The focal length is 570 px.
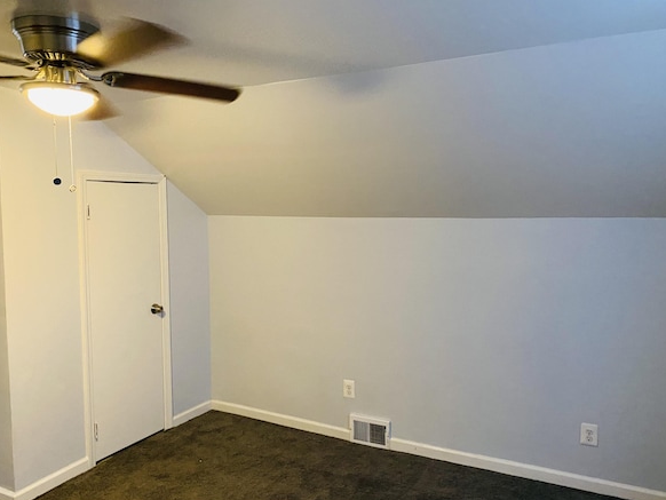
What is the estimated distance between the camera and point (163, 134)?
11.4 feet

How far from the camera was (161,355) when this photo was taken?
4014 mm

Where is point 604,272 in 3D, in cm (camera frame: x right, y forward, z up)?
(147, 311, -12)

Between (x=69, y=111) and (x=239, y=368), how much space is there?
2.78 metres

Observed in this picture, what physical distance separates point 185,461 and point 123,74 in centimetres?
251

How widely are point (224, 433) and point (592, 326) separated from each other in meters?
2.51

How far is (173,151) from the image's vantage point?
3632mm

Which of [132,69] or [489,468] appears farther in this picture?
[489,468]

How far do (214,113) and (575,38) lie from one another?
185 centimetres

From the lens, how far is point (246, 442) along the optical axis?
387 centimetres

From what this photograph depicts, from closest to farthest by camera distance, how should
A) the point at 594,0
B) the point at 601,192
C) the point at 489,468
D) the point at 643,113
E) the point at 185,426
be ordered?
the point at 594,0 → the point at 643,113 → the point at 601,192 → the point at 489,468 → the point at 185,426

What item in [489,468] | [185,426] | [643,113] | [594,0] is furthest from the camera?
[185,426]

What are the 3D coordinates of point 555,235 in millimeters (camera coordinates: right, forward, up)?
(1241, 3208, 83)

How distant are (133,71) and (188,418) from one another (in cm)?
265

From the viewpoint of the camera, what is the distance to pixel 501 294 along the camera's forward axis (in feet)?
11.1

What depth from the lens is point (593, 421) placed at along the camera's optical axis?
10.4ft

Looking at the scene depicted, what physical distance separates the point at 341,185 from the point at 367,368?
125 centimetres

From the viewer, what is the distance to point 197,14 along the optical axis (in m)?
1.84

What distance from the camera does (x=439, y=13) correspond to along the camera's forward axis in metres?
1.83

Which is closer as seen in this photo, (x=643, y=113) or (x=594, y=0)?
(x=594, y=0)

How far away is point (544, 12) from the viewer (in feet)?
5.94

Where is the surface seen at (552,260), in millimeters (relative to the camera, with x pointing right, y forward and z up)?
(1231, 3232, -58)

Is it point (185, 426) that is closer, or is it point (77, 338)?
point (77, 338)
